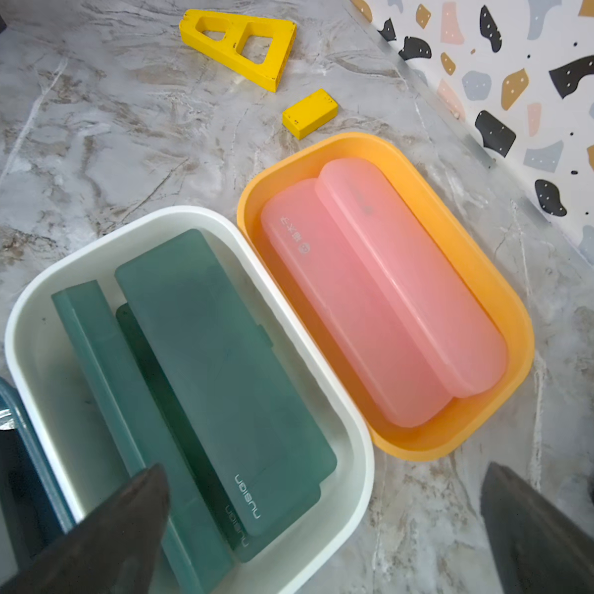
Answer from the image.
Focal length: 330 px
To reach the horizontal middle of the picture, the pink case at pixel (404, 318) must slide left.
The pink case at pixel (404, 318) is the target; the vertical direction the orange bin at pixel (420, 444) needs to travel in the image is up.
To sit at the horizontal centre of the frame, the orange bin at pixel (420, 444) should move left.
